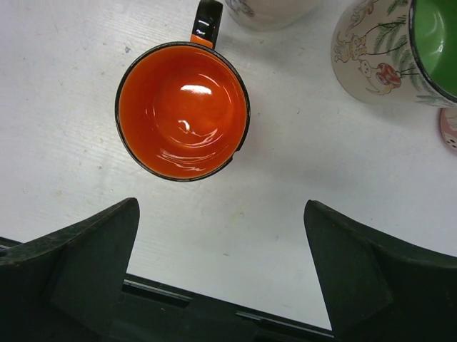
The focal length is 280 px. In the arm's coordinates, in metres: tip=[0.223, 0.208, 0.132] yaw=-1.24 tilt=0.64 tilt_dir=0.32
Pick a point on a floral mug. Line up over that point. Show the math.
Floral mug: at (394, 46)
Going straight down, the gripper lands at: (222, 159)
Gap right in the picture ≈ 0.101 m
Gap up in the picture ≈ 0.086 m
Picture right, in the arm's axes = (cos(yaw), sin(yaw)) = (cos(-1.24), sin(-1.24)) = (0.325, -0.946)
Picture up, in the arm's axes = (-sin(yaw), cos(yaw)) = (0.946, 0.325)
Move = gap right * picture right + gap up * picture up = 0.101 * (0.325, -0.946) + 0.086 * (0.946, 0.325) = (0.114, -0.068) m
Goal = tip + move = (0.223, 0.208) + (0.114, -0.068) = (0.337, 0.140) m
Distance to move = sqrt(0.114^2 + (-0.068)^2) = 0.133 m
Already lined up (within 0.02 m)? 0.133 >= 0.02, so no
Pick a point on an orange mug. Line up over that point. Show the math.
Orange mug: at (183, 110)
Going straight down, the gripper lands at: (222, 159)
Gap right in the picture ≈ -0.036 m
Gap up in the picture ≈ 0.046 m
Picture right, in the arm's axes = (cos(yaw), sin(yaw)) = (cos(-1.24), sin(-1.24)) = (0.325, -0.946)
Picture up, in the arm's axes = (-sin(yaw), cos(yaw)) = (0.946, 0.325)
Move = gap right * picture right + gap up * picture up = -0.036 * (0.325, -0.946) + 0.046 * (0.946, 0.325) = (0.032, 0.049) m
Goal = tip + move = (0.223, 0.208) + (0.032, 0.049) = (0.255, 0.257) m
Distance to move = sqrt(0.032^2 + 0.049^2) = 0.059 m
Already lined up (within 0.02 m)? 0.059 >= 0.02, so no
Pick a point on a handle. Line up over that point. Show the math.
Handle: at (207, 23)
Going straight down, the gripper lands at: (222, 159)
Gap right in the picture ≈ -0.009 m
Gap up in the picture ≈ 0.103 m
Picture right, in the arm's axes = (cos(yaw), sin(yaw)) = (cos(-1.24), sin(-1.24)) = (0.325, -0.946)
Picture up, in the arm's axes = (-sin(yaw), cos(yaw)) = (0.946, 0.325)
Move = gap right * picture right + gap up * picture up = -0.009 * (0.325, -0.946) + 0.103 * (0.946, 0.325) = (0.095, 0.042) m
Goal = tip + move = (0.223, 0.208) + (0.095, 0.042) = (0.318, 0.250) m
Distance to move = sqrt(0.095^2 + 0.042^2) = 0.104 m
Already lined up (within 0.02 m)? 0.104 >= 0.02, so no
